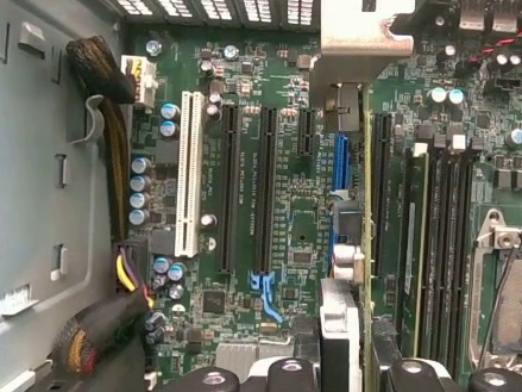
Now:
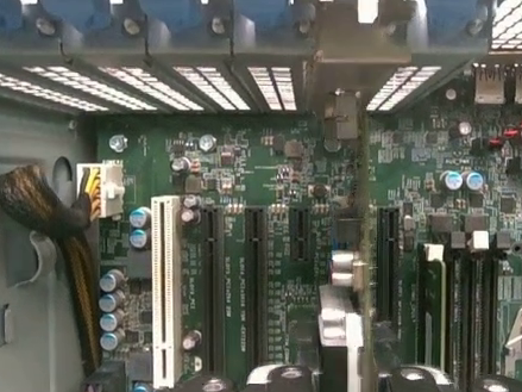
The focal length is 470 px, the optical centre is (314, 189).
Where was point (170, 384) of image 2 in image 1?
[189, 254]
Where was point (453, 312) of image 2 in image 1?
[433, 210]
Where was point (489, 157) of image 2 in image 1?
[469, 80]
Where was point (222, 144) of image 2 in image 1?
[244, 55]
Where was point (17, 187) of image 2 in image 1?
[86, 49]
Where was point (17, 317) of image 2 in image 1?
[72, 167]
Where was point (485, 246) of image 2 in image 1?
[462, 147]
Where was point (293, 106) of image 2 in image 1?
[308, 18]
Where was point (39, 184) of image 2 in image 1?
[104, 49]
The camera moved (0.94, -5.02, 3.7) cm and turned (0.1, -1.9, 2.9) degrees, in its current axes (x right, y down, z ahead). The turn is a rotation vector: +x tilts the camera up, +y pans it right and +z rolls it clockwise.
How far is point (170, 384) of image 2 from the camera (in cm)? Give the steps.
Same point in image 1: (189, 254)
Lens distortion: small
Corrected for the turn = (189, 254) rotated by (-0.1, 1.9, -2.9) degrees = (209, 260)
Disparity in y = 260 − 384 = -124 px
Pixels from centre = 260 − 189 = 71 px
Depth = (focal length × move down − pixels from centre × move ahead) ÷ disparity = (470 × (-5.02) − 71 × 3.7) ÷ (-124) = (-2359.4 − 262.7) ÷ (-124) = -2622.1 ÷ (-124) = 21.1 cm
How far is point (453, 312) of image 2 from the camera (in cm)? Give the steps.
Same point in image 1: (433, 210)
Lens distortion: small
Corrected for the turn = (433, 210) rotated by (-0.1, 1.9, -2.9) degrees = (451, 205)
Disparity in y = 205 − 312 = -107 px
Pixels from centre = 205 − 189 = 16 px
Depth = (focal length × move down − pixels from centre × move ahead) ÷ disparity = (470 × (-5.02) − 16 × 3.7) ÷ (-107) = (-2359.4 − 59.2) ÷ (-107) = -2418.6 ÷ (-107) = 22.6 cm
